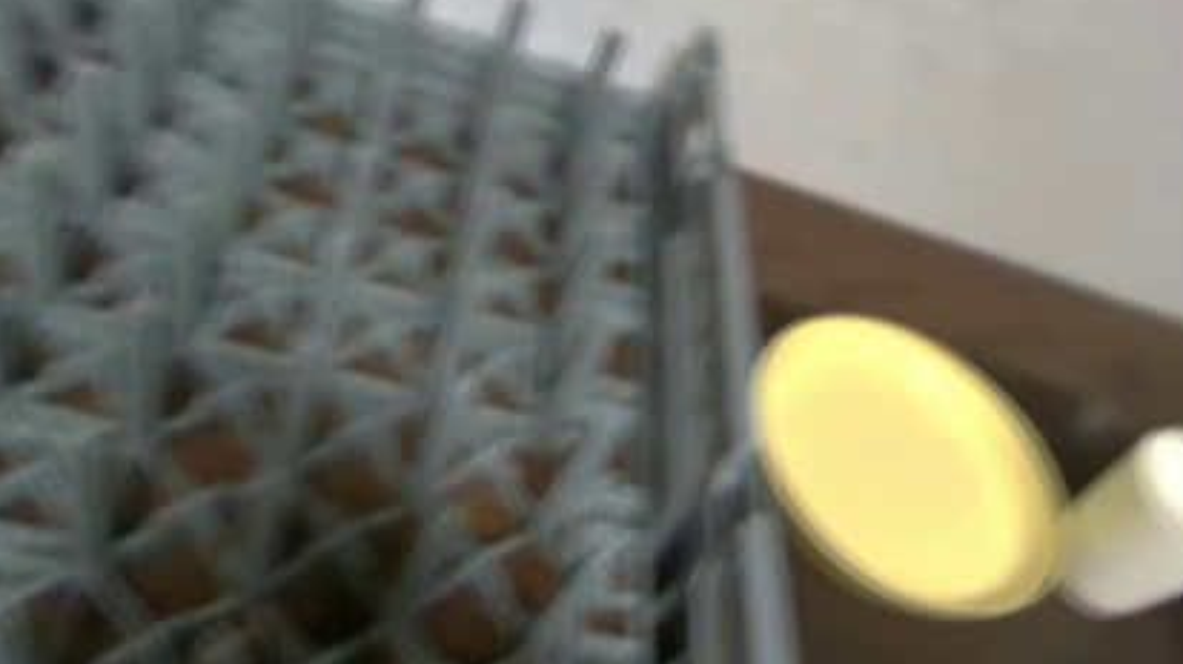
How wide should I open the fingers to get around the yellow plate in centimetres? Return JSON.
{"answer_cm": 19.0}
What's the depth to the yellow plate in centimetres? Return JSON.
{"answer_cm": 50.6}
